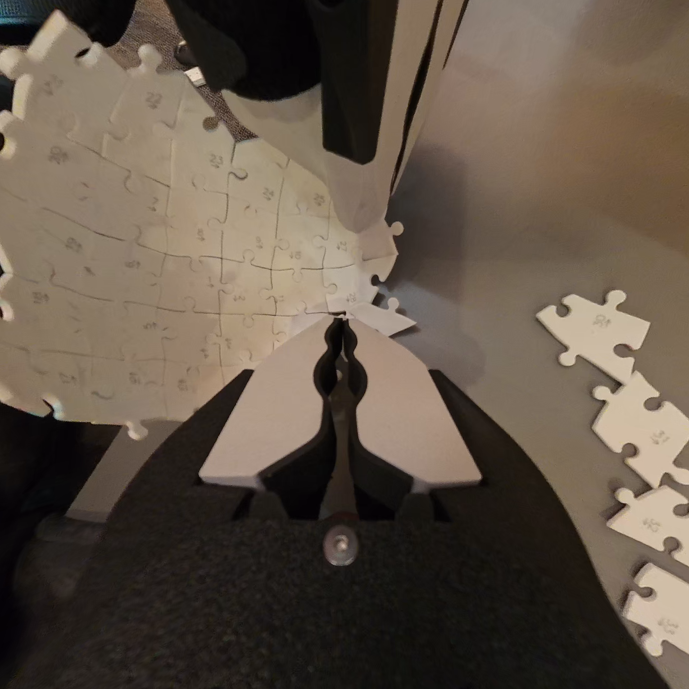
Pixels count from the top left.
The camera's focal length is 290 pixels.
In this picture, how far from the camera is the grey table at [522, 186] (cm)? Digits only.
13.0

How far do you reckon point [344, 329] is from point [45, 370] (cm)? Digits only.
9.5

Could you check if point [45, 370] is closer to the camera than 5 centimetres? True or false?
false

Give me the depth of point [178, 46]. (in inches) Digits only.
38.5

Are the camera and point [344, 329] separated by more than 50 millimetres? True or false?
true

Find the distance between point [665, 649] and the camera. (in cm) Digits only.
10.8

